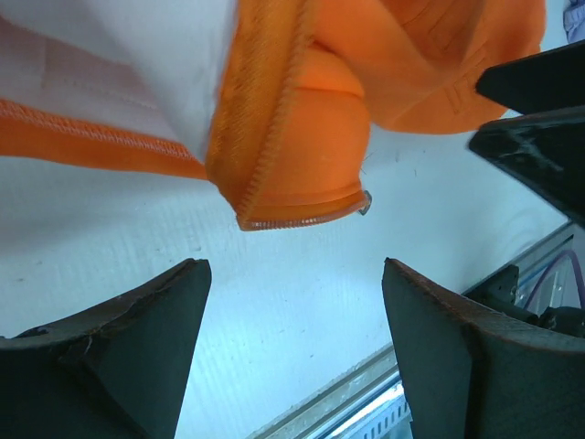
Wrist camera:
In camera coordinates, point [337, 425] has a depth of 35.2 centimetres.
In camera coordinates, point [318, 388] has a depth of 31.9 centimetres.
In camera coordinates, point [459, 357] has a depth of 7.8 centimetres.
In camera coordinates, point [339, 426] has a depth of 35.4 centimetres.
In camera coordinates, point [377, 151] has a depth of 28.9 centimetres.
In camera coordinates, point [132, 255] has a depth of 20.0 centimetres.
